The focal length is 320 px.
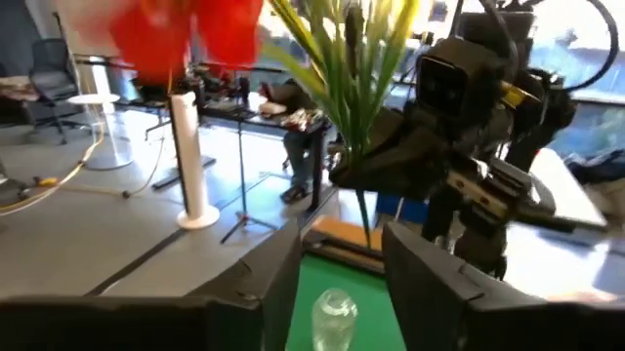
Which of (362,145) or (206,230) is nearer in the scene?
(362,145)

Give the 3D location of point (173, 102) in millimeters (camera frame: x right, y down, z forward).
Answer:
(-853, -456, 1888)

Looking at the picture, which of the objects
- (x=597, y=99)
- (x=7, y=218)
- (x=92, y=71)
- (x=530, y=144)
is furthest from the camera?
(x=92, y=71)

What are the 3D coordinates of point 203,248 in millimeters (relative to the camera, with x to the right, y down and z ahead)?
(-728, 452, 2052)

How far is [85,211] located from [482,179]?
283.5cm

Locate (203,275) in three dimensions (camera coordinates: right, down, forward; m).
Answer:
(-0.653, 0.565, 1.837)

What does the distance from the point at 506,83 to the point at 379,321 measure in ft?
0.733

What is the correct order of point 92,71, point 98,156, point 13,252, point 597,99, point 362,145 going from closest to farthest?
point 362,145, point 13,252, point 597,99, point 98,156, point 92,71

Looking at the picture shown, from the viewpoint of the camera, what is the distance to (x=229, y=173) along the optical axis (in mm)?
3046

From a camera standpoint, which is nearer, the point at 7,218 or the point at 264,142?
the point at 7,218

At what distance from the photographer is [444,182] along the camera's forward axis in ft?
0.798

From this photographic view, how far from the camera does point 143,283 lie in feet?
5.761

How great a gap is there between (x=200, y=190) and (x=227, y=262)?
592 mm

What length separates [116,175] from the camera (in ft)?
9.388

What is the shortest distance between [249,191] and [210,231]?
59.7cm

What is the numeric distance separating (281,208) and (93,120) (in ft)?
8.568

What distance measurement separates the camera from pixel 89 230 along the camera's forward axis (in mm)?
2151

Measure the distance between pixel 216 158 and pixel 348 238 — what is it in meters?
3.393

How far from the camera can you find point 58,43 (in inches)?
134.04

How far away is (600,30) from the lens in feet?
8.150

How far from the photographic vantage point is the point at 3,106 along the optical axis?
337.5 cm

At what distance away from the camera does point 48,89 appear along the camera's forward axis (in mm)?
3295

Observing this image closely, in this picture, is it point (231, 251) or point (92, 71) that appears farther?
point (92, 71)
